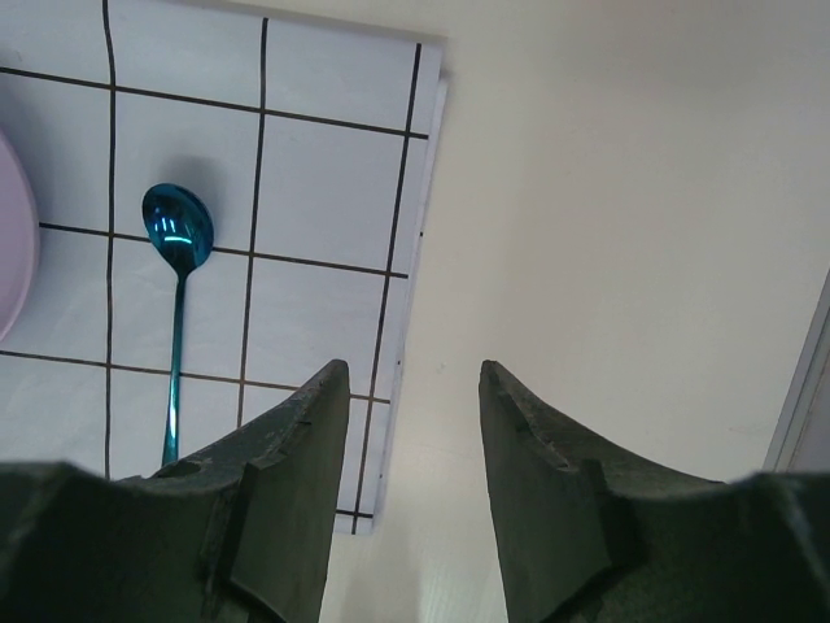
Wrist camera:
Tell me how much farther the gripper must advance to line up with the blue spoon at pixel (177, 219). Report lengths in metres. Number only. 0.129
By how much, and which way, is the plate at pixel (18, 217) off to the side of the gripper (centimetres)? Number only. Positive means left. 22.2
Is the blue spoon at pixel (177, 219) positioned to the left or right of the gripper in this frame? left
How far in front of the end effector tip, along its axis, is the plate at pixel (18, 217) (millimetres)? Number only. 138
